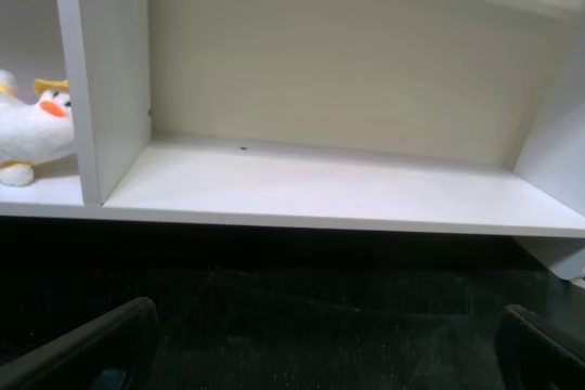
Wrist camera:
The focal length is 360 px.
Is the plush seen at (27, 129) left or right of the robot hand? Left.
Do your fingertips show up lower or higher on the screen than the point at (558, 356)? Higher.
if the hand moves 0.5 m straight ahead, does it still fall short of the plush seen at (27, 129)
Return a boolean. False
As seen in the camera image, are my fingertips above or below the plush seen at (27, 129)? Below.
